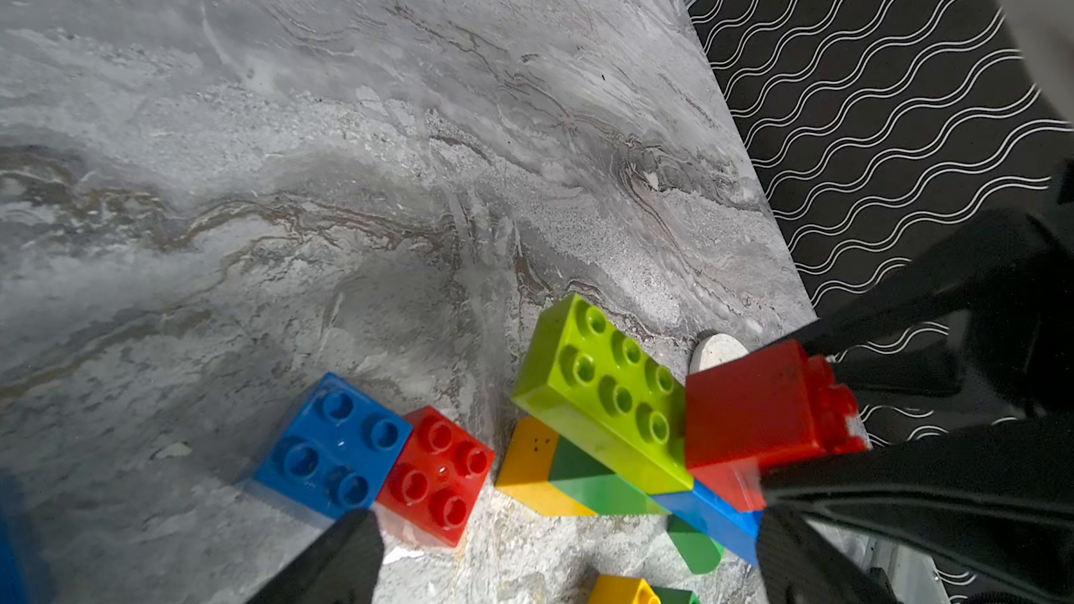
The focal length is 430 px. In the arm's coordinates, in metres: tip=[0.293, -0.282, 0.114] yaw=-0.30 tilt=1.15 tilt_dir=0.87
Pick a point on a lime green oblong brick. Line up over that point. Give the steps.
Lime green oblong brick: pixel (593, 387)
Going straight down, the gripper lands at: (438, 542)
Error right in the picture ≈ 0.014 m
Error up in the picture ≈ 0.036 m
Picture right, in the arm's axes = (cos(yaw), sin(yaw)) = (cos(-0.30), sin(-0.30)) = (0.955, -0.296)
Picture up, in the arm's axes = (-sin(yaw), cos(yaw)) = (0.296, 0.955)
Move = error right × picture right + error up × picture up = 0.014 × (0.955, -0.296) + 0.036 × (0.296, 0.955) = (0.024, 0.030) m
Goal = tip + move = (0.293, -0.282) + (0.024, 0.030) = (0.317, -0.252) m
Distance to move = √(0.024² + 0.030²) = 0.038 m
Already lined up (within 0.02 m)? 0.038 ≥ 0.02, so no
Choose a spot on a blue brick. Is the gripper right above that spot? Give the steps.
Blue brick: pixel (341, 443)
Going straight down, the gripper lands at: (438, 542)
Error right in the picture ≈ -0.036 m
Error up in the picture ≈ 0.024 m
Picture right, in the arm's axes = (cos(yaw), sin(yaw)) = (cos(-0.30), sin(-0.30)) = (0.955, -0.296)
Picture up, in the arm's axes = (-sin(yaw), cos(yaw)) = (0.296, 0.955)
Move = error right × picture right + error up × picture up = -0.036 × (0.955, -0.296) + 0.024 × (0.296, 0.955) = (-0.027, 0.034) m
Goal = tip + move = (0.293, -0.282) + (-0.027, 0.034) = (0.266, -0.248) m
Distance to move = √((-0.027)² + 0.034²) = 0.043 m
Lined up (within 0.02 m)? 0.043 ≥ 0.02, so no
